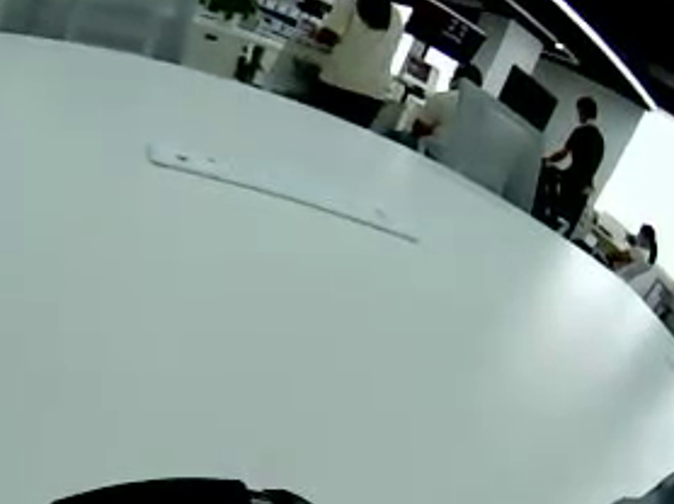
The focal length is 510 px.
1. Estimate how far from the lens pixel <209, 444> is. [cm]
roughly 19.0 centimetres
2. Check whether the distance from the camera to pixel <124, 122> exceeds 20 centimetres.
yes
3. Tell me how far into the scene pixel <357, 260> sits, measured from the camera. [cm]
roughly 41.7 centimetres
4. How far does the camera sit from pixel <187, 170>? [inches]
roughly 16.4 inches
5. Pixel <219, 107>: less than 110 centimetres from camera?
yes
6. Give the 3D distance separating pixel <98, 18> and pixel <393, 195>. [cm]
roughly 94.9 centimetres
